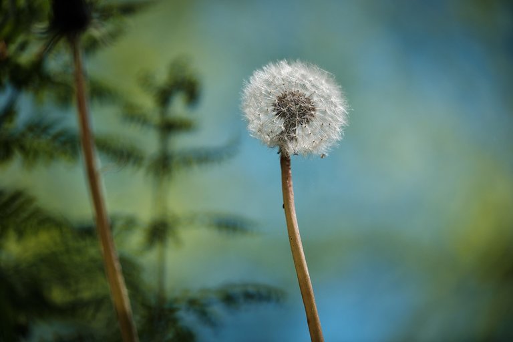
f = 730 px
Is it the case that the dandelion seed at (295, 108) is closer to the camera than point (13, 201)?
yes
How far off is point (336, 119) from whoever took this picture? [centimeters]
30.3
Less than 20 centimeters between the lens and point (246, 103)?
no
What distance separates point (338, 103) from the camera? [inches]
12.0
